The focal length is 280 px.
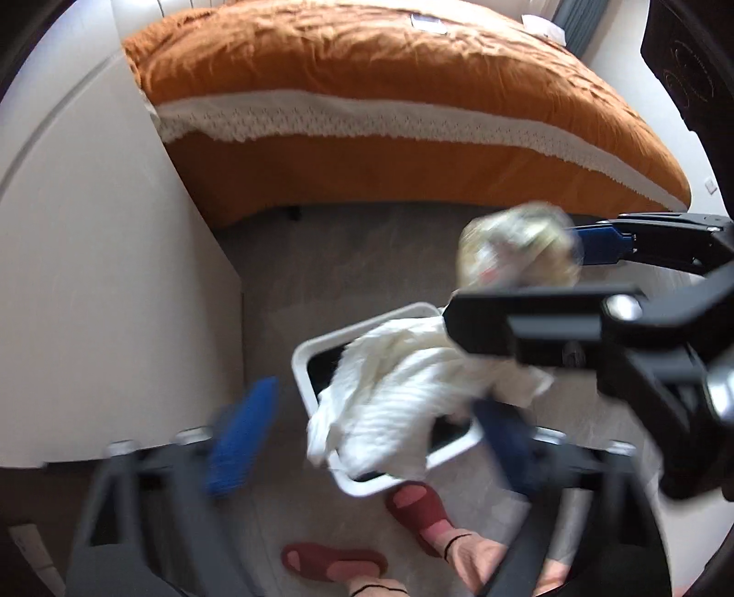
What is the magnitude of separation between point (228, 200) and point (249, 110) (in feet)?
0.78

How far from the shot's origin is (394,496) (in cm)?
50.9

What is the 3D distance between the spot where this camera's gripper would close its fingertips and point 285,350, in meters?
0.54

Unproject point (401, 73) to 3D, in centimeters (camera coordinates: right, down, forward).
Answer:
(5.5, -36.8, 32.9)

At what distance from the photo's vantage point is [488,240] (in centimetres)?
8.8

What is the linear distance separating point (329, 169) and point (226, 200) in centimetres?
23.0

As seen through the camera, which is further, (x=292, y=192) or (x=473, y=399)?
(x=292, y=192)

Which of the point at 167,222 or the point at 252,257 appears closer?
the point at 167,222

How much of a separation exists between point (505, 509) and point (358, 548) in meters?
0.39

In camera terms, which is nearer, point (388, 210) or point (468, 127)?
point (468, 127)

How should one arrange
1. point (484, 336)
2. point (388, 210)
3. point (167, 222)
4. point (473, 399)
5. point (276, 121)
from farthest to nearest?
point (388, 210) → point (276, 121) → point (167, 222) → point (473, 399) → point (484, 336)

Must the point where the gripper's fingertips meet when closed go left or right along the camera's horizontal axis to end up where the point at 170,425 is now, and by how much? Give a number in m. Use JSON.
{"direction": "left", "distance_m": 0.203}

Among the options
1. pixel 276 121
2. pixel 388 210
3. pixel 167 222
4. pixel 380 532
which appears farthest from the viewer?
pixel 388 210

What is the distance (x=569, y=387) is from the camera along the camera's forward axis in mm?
662

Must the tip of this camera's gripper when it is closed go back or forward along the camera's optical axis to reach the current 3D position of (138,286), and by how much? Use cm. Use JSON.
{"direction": "forward", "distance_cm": 7.2}

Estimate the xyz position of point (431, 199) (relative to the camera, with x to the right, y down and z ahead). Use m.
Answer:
(0.161, -0.269, 0.658)

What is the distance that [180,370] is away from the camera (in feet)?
0.89

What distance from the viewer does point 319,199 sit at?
60.2cm

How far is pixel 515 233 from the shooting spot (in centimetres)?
7.9

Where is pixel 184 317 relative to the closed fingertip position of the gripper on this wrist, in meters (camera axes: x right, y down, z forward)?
(-0.227, -0.023, 0.169)

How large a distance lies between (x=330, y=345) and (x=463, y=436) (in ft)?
0.69

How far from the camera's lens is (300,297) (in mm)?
678

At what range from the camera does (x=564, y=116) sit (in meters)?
0.38

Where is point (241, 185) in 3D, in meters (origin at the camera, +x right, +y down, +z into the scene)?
(-0.252, -0.244, 0.489)

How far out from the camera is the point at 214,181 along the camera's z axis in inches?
17.68

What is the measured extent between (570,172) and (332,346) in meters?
0.72

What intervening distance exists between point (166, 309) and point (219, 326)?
166 millimetres
